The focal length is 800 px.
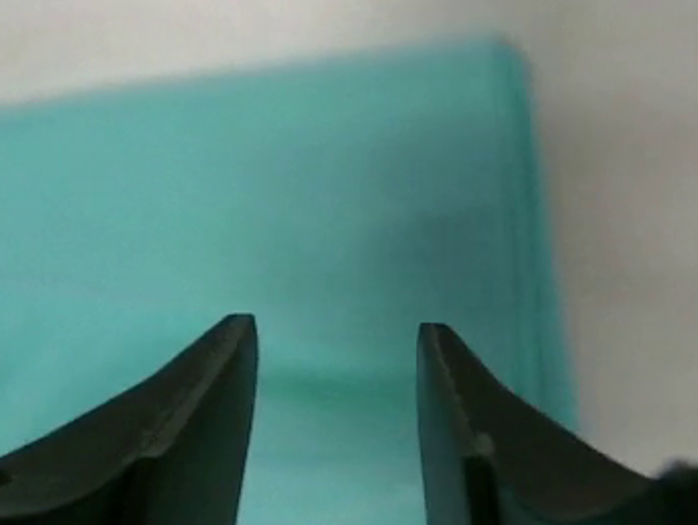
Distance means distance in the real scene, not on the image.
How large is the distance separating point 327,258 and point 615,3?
0.325 feet

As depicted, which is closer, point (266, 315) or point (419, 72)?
point (419, 72)

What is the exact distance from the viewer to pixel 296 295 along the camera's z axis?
23.1 centimetres

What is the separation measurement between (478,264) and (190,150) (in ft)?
0.28

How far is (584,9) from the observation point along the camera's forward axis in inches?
7.29

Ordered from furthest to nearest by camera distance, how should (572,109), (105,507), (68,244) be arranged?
(68,244)
(572,109)
(105,507)

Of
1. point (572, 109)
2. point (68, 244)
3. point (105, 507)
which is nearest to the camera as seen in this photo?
point (105, 507)

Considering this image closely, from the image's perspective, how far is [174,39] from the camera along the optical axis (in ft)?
0.67

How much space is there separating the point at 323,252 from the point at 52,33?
0.299 feet

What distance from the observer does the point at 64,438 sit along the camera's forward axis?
91mm

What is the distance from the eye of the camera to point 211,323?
0.788 ft

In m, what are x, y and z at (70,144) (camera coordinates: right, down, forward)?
(-0.076, -0.032, 0.220)

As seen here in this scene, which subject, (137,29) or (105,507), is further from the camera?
(137,29)

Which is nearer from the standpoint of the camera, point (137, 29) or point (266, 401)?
point (137, 29)

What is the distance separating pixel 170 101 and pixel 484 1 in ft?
0.28

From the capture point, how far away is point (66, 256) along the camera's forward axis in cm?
23.7

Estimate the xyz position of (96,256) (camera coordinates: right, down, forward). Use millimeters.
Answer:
(-74, -2, 235)

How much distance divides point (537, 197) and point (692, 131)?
4.1 cm

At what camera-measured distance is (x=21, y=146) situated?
22.2cm

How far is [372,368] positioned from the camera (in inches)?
9.41

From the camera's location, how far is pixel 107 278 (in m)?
0.24

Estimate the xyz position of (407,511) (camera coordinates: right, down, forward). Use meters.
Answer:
(0.019, 0.082, 0.263)

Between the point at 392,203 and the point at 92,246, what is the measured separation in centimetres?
8.9
